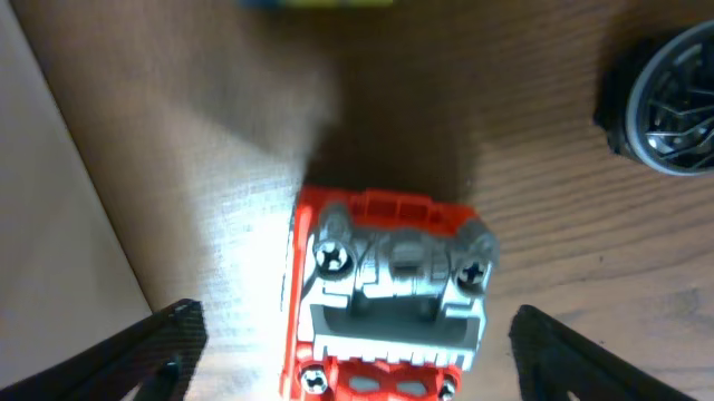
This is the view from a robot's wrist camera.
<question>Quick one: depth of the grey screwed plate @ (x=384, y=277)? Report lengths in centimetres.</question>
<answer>Estimated at 9.9cm.</answer>
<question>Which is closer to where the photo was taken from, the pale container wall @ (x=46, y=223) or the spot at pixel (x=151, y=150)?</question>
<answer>I'd say the pale container wall @ (x=46, y=223).</answer>
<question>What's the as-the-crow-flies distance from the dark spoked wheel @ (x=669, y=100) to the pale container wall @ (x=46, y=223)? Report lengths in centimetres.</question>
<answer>Around 21.4cm.</answer>
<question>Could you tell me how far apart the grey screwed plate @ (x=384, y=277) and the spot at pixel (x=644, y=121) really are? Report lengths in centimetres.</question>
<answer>It comes to 10.7cm.</answer>
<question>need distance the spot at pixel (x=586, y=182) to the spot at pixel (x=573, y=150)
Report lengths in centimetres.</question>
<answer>Best guess: 1.6cm.</answer>
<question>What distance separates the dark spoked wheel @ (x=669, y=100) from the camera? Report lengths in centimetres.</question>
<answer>About 12.0cm from the camera.</answer>
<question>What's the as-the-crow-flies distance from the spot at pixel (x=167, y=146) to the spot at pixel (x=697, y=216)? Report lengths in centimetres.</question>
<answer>roughly 23.1cm</answer>
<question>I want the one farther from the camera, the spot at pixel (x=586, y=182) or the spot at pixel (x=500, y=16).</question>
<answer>The spot at pixel (x=586, y=182) lies farther out.</answer>
